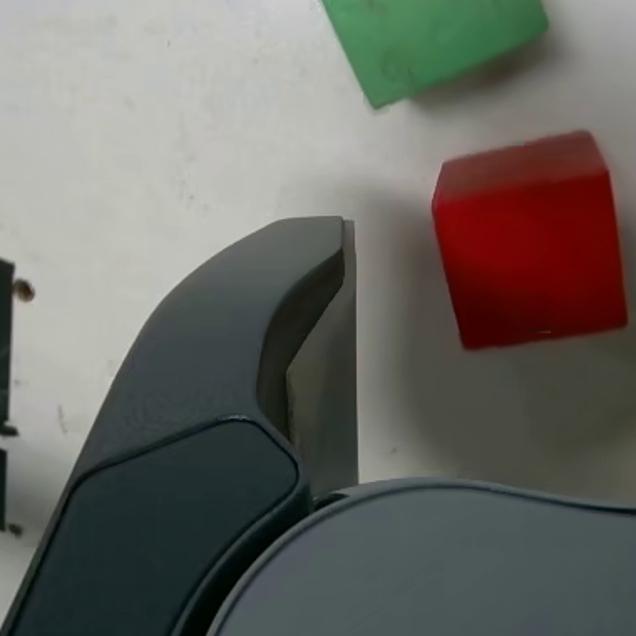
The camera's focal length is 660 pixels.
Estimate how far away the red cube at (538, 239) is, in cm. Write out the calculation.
Actual span: about 3.9 cm
Opposite edges: (441, 255), (616, 227)
Span in pixels = sqrt((616 - 441)^2 + (255 - 227)^2) = 177 px
Distance from the camera = focal length * actual span / span in pixels = 660 * 3.9 / 177 = 14.5 cm
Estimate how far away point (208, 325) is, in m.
0.090
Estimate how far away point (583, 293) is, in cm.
15.0
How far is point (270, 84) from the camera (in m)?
0.182
